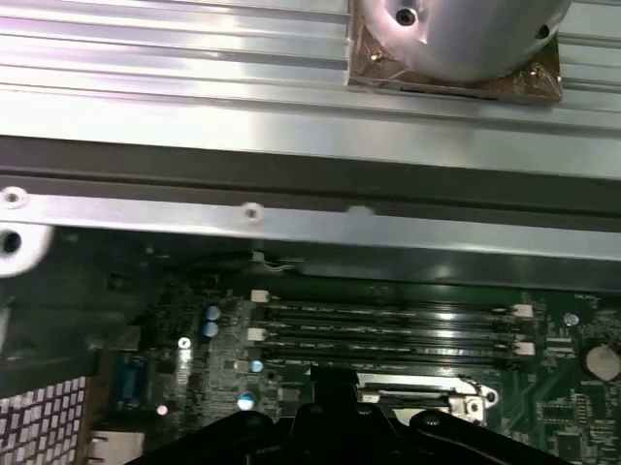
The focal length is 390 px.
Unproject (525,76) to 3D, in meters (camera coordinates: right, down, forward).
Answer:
(0.160, -0.120, 0.280)

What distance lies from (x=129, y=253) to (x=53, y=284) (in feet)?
0.144

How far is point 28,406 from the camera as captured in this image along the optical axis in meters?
0.141

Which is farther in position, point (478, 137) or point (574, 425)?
point (478, 137)

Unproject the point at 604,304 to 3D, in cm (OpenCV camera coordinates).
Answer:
(18.4, 4.2, 23.7)

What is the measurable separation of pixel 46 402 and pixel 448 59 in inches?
11.67

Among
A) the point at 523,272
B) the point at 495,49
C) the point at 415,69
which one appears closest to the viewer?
the point at 523,272

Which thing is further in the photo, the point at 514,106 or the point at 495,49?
the point at 514,106

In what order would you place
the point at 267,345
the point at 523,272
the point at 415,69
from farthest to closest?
the point at 415,69 > the point at 267,345 > the point at 523,272

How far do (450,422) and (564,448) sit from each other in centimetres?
17.1

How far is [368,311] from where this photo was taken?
0.227 meters

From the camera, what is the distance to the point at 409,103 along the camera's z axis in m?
0.282

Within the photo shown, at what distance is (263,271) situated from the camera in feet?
0.734

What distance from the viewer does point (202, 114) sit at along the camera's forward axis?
0.867 feet

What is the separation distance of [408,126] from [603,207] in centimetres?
20.6

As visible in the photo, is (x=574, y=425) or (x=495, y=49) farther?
(x=495, y=49)

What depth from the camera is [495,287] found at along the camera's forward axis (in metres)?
0.230

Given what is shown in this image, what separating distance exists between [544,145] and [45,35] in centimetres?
37.0

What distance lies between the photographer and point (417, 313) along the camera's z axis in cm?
22.8

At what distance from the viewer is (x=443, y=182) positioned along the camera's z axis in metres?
0.085

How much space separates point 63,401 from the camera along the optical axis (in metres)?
0.162

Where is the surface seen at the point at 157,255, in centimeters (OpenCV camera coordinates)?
(-6.7, 0.8, 17.1)

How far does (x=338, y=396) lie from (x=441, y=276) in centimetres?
11.6
